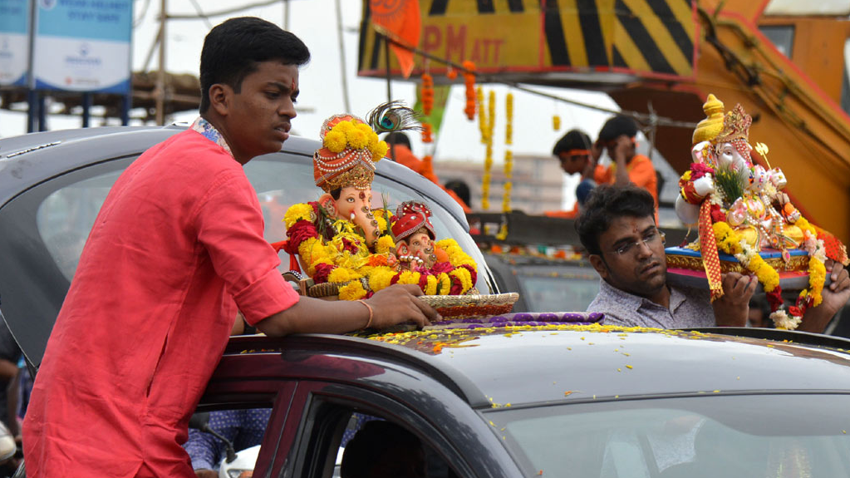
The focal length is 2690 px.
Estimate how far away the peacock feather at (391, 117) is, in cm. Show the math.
Edges: (367, 119), (417, 114)
Physical span ≈ 15.7 cm
Span in pixels = √((417 − 367)² + (119 − 114)²) = 50 px
Distance = focal length × physical span ÷ span in pixels = 2690 × 15.7 ÷ 50 = 844.7 cm
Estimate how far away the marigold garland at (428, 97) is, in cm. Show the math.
Edges: (427, 71), (427, 116)
Physical span ≈ 38.5 cm
Span in pixels = 116 − 71 = 45 px
Distance = focal length × physical span ÷ span in pixels = 2690 × 38.5 ÷ 45 = 2301.4 cm
